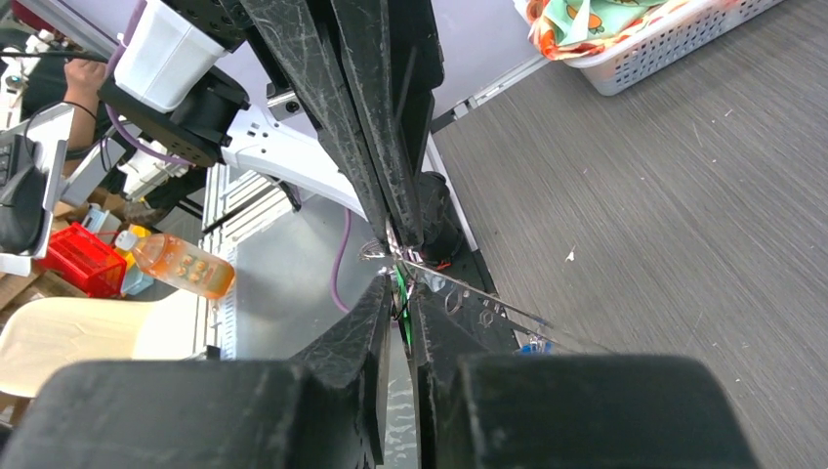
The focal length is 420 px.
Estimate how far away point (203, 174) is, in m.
1.29
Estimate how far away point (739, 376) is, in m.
0.38
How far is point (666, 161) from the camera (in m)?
0.50
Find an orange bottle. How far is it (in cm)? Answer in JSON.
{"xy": [171, 259], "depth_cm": 71.8}
